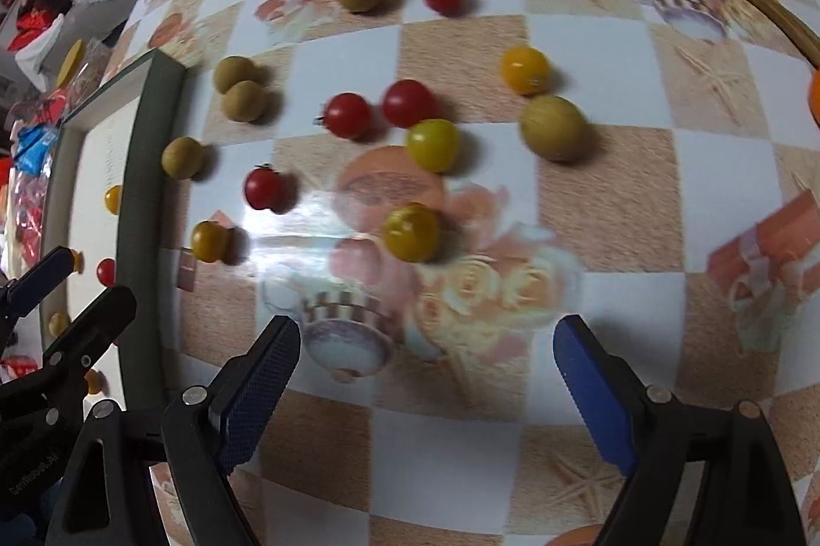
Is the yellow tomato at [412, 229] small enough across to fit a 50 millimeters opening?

Yes.

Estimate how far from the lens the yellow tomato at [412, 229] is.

Roughly 0.131 meters from the viewpoint.

